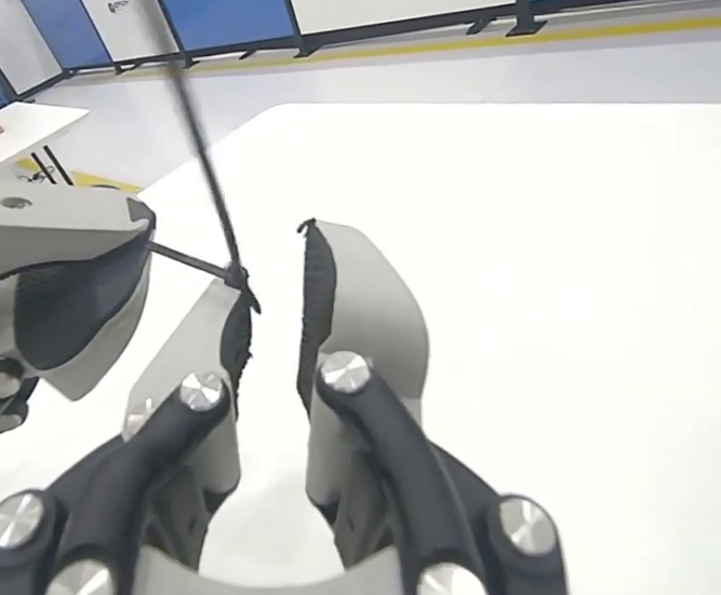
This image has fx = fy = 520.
What's the as-the-crow-flies distance from the point at (688, 539) to the point at (289, 97) (m)?
2.55 m
Find the distance between the point at (693, 226) and the camera. Answer in m.
0.32 m
Which of the point at (289, 97) and the point at (42, 48) is the camera farther from?
The point at (42, 48)
Is the point at (279, 49) nearer the camera than the point at (347, 63), or is it the reverse?
The point at (347, 63)
camera to the point at (688, 539) distance pls
Answer in m.
0.21 m
